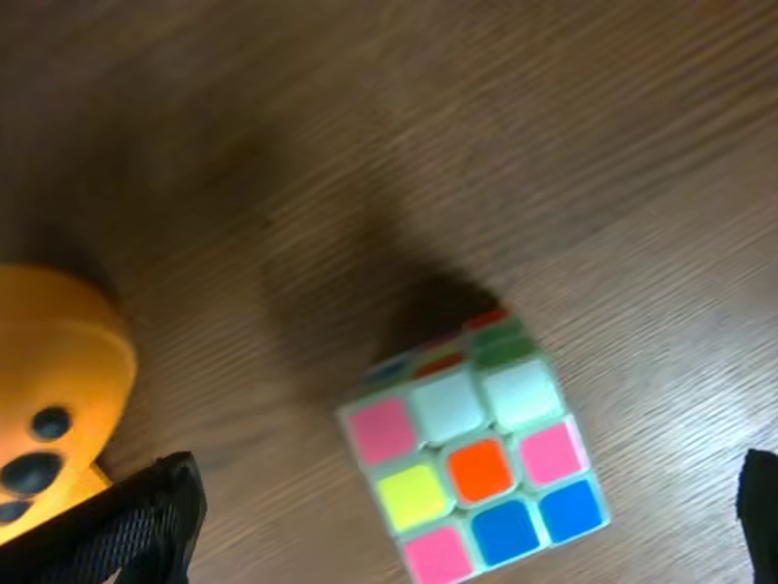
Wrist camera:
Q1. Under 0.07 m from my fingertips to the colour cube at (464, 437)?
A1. yes

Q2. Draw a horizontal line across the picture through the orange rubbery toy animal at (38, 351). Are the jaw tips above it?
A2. no

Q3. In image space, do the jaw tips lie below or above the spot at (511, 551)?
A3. above

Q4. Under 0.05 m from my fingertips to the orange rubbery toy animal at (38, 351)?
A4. no

